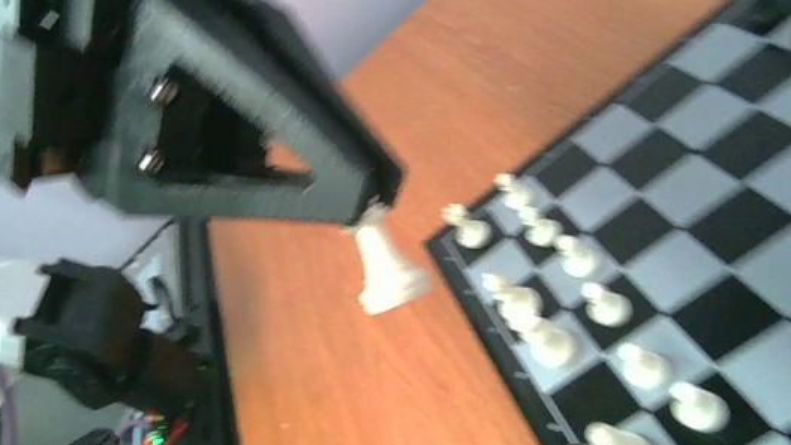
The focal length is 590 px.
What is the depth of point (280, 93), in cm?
15.3
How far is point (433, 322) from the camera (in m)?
0.363
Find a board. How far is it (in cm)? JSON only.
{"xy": [685, 180], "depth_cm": 28.2}
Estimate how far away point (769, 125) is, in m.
0.269
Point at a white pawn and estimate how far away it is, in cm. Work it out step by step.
Location: (475, 232)
Edge pixels: (446, 206), (484, 244)
Apparent size = √((484 - 446)² + (244 - 206)²) = 54 px
True size ≈ 3.3 cm
Distance = focal length · true size / apparent size = 590 · 3.3 / 54 = 36.1 cm
